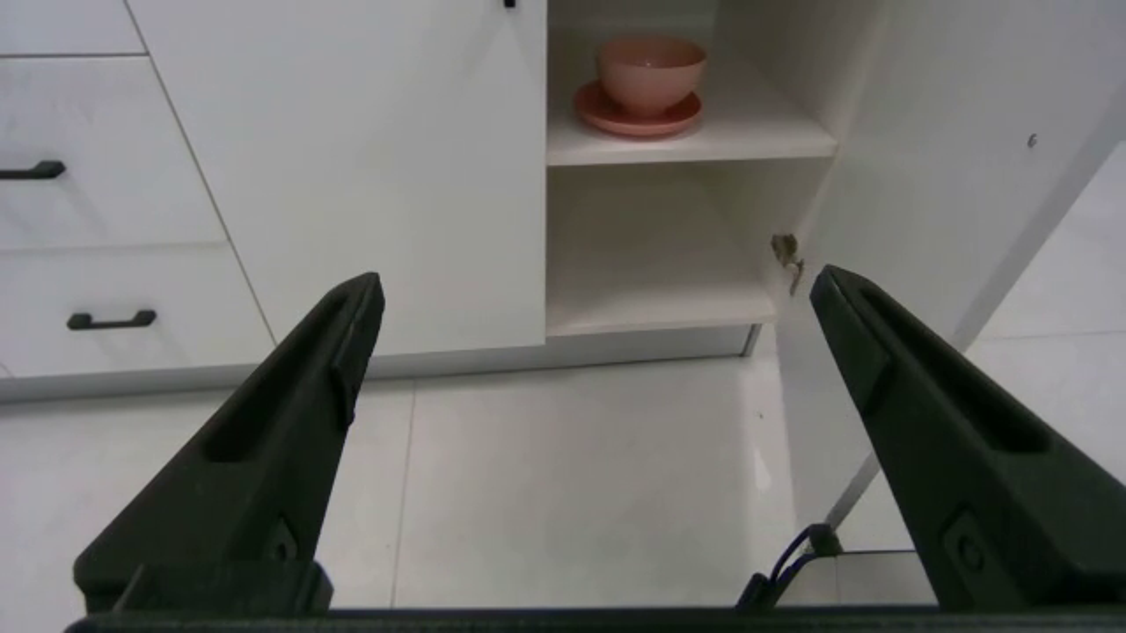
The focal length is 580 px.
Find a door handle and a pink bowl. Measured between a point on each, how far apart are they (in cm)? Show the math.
Door handle: pixel (80, 322), depth ≈ 74.5 cm
Pink bowl: pixel (643, 87), depth ≈ 72.1 cm
Offset in the image plane ≈ 78.7 cm
Depth offset = 74.5 - 72.1 = 2.4 cm
Total distance = √(offset in the image plane² + depth offset²) = √(78.7² + 2.4²) = 78.7 cm
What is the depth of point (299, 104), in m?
0.606
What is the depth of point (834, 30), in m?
0.716
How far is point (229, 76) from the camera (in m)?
0.581
